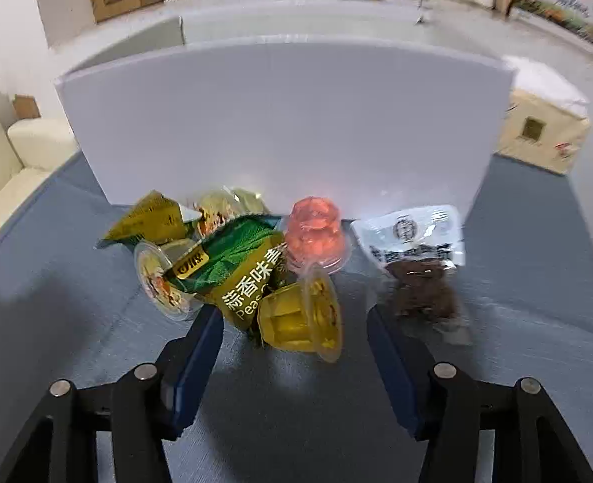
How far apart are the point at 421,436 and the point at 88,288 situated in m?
0.21

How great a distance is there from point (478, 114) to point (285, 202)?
129 mm

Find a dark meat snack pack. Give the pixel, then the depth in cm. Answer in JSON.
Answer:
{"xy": [422, 272], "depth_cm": 16.1}

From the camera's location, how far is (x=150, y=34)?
23.1 cm

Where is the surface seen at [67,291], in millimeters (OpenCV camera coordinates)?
(-164, 37, 173)

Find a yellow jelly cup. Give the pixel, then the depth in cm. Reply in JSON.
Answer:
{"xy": [305, 317], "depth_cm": 12.4}

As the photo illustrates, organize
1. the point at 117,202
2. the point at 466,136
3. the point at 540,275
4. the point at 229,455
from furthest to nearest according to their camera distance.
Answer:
the point at 117,202, the point at 540,275, the point at 466,136, the point at 229,455

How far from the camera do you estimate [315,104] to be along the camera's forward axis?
142mm

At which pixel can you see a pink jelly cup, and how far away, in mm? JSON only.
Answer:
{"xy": [315, 236], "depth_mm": 169}

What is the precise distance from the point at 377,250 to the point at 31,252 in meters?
0.29

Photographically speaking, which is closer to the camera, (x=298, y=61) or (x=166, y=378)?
(x=166, y=378)

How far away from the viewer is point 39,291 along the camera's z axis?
172 millimetres

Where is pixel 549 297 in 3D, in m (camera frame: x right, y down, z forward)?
(0.172, 0.040, 0.154)

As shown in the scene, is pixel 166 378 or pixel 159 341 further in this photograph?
pixel 159 341

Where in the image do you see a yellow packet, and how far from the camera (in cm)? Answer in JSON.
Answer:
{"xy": [152, 219], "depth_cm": 15.9}

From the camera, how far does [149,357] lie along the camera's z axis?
14.6 cm

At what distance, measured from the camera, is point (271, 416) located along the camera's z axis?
12.8 cm

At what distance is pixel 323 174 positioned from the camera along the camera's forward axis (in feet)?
0.58

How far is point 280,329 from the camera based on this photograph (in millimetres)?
129

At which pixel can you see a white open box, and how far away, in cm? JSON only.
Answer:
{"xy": [287, 121], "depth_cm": 15.2}

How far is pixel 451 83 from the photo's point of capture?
0.392ft

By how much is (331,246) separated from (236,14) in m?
0.28

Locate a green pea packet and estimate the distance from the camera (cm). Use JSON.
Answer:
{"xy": [237, 272], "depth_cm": 13.5}
